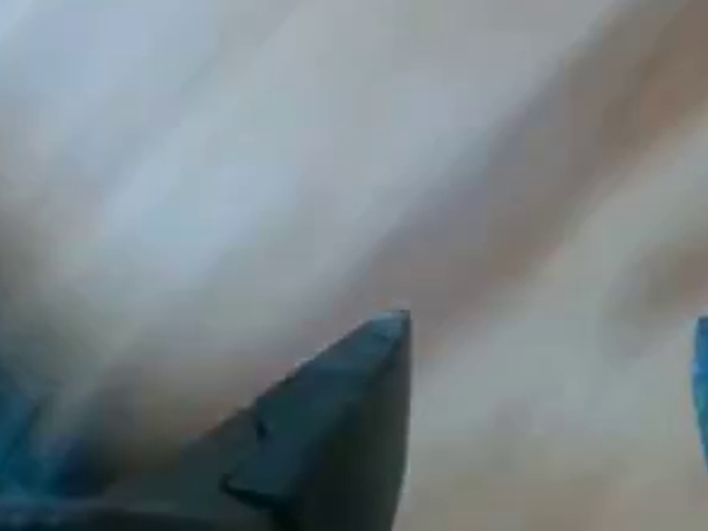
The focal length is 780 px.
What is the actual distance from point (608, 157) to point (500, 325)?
0.209 feet

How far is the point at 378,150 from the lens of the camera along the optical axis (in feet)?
0.809

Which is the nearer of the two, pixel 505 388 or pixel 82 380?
pixel 505 388

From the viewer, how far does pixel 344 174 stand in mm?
254

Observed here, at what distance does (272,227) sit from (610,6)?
0.431 ft

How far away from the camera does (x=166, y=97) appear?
0.897 ft

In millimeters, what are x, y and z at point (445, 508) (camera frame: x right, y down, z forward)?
(32, 84, 272)

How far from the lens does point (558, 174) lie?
22.4 cm

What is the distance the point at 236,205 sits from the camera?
27.4 cm

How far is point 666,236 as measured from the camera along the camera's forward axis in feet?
0.710

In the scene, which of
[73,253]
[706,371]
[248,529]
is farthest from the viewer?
[73,253]

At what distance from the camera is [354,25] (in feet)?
0.783

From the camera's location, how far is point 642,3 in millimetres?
202

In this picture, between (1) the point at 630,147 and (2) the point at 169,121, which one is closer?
(1) the point at 630,147

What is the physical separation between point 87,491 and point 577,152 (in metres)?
0.239

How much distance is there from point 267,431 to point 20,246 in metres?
0.270

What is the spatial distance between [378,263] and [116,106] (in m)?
0.107

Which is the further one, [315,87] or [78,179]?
[78,179]

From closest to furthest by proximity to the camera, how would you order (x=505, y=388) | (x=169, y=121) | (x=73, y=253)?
(x=505, y=388)
(x=169, y=121)
(x=73, y=253)

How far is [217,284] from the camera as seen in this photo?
0.937ft

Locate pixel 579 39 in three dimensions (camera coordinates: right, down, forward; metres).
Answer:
(0.064, -0.064, 0.212)

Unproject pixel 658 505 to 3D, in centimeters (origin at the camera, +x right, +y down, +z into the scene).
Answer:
(9.7, 7.7, 23.9)

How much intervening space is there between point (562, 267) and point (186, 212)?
0.132 meters
